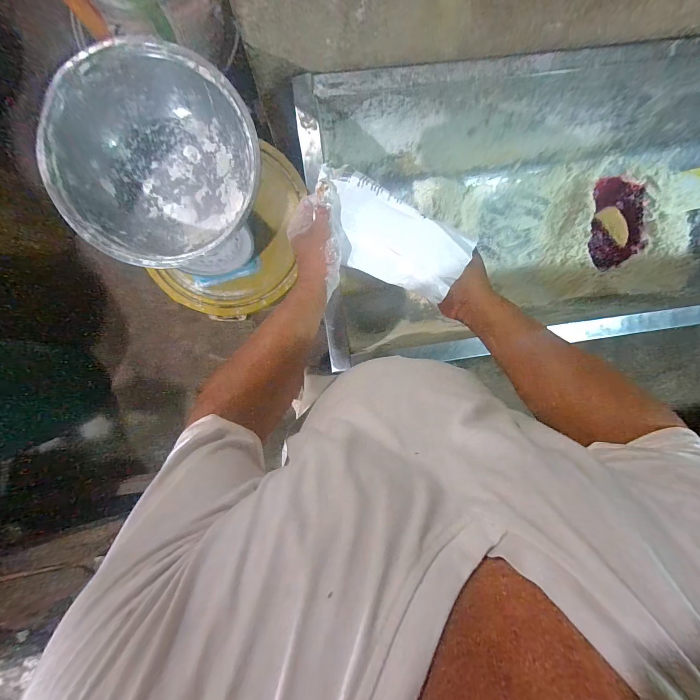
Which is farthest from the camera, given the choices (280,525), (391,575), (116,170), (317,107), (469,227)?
(469,227)

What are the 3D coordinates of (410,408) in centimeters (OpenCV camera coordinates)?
(6.1, 5.9, 32.2)

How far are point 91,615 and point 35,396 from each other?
1.108m

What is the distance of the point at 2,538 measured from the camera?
744 mm

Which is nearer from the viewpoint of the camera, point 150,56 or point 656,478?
point 656,478

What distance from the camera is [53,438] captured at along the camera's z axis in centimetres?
94.8

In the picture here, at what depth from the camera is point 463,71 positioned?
567 millimetres

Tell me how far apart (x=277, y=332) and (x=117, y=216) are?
0.377m

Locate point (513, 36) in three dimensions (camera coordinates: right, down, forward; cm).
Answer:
(28.0, -53.6, 54.5)

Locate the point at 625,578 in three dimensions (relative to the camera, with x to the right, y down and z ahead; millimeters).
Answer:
(130, 108, 151)

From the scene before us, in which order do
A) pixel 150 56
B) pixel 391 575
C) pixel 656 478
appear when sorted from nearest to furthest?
1. pixel 391 575
2. pixel 656 478
3. pixel 150 56

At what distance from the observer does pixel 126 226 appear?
526 millimetres

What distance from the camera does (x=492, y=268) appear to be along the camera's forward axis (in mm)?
871

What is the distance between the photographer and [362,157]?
28.76 inches

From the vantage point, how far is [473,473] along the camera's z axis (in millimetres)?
227

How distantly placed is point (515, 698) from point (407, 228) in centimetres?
38.2

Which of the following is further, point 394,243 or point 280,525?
point 394,243

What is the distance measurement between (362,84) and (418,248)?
398mm

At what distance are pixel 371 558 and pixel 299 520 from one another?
4.4cm

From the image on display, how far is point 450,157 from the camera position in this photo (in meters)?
0.759

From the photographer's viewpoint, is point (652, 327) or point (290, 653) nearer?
point (290, 653)

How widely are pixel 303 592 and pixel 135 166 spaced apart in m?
0.664

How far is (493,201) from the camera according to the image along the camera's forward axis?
2.777 ft
